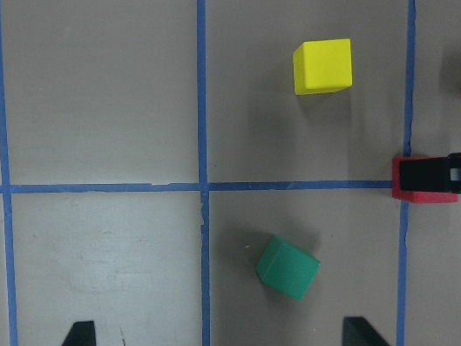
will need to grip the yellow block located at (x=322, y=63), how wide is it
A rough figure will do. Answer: The real width of the yellow block located at (x=322, y=63) is roughly 6cm.
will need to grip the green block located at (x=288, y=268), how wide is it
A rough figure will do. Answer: The real width of the green block located at (x=288, y=268) is roughly 6cm.
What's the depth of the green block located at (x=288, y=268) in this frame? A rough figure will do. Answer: The camera's distance to the green block located at (x=288, y=268) comes out to 44cm.
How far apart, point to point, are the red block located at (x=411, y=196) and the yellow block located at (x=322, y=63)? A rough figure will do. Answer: The real-world distance between the red block located at (x=411, y=196) and the yellow block located at (x=322, y=63) is approximately 17cm.
